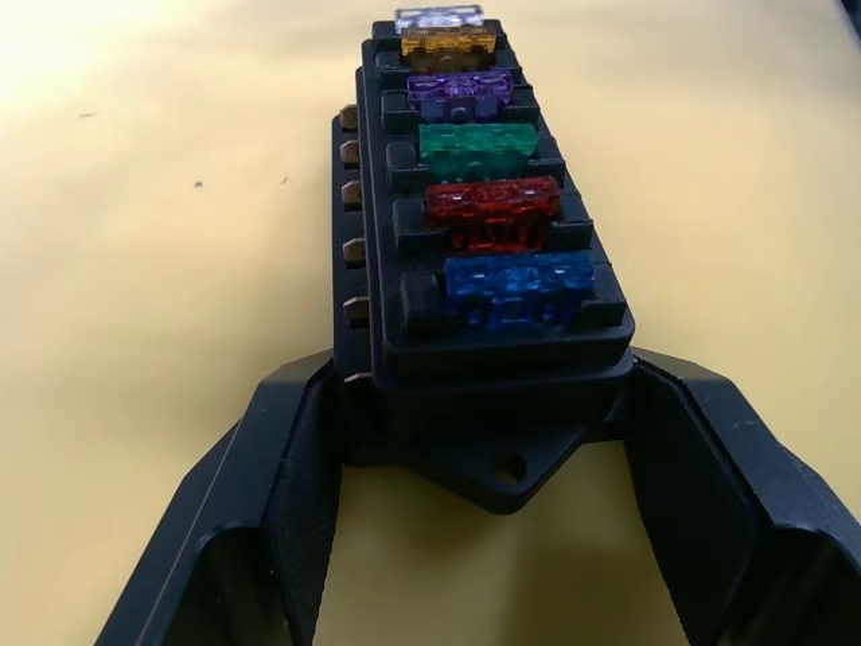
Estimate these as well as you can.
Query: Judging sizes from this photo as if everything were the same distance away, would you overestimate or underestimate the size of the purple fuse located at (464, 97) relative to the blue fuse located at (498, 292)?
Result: underestimate
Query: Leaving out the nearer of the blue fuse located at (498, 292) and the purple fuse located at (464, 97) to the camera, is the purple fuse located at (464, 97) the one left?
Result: yes
